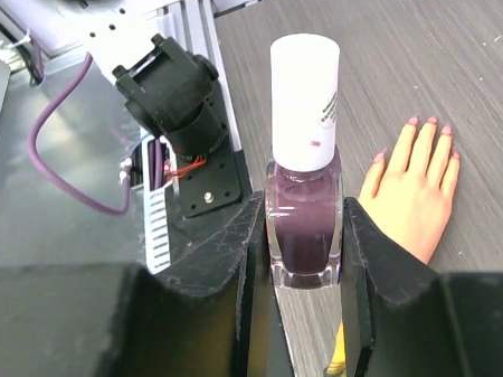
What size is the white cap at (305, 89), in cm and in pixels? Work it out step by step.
Actual span ≈ 3.3 cm
Edge pixels: (305, 34), (305, 171)
Span in the image = 171 - 34 = 137 px
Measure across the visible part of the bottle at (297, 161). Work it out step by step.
Actual span ≈ 1.7 cm
Edge pixels: (273, 161), (339, 161)
Span in the image = 339 - 273 = 66 px
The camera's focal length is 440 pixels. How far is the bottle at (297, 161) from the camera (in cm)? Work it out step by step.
Depth = focal length · actual span / span in the image = 440 · 1.7 / 66 = 11.3 cm
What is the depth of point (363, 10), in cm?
60.6
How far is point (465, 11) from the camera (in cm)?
56.0
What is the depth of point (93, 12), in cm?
38.8
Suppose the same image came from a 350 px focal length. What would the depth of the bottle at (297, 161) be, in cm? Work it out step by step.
Depth = focal length · actual span / span in the image = 350 · 1.7 / 66 = 9.0 cm
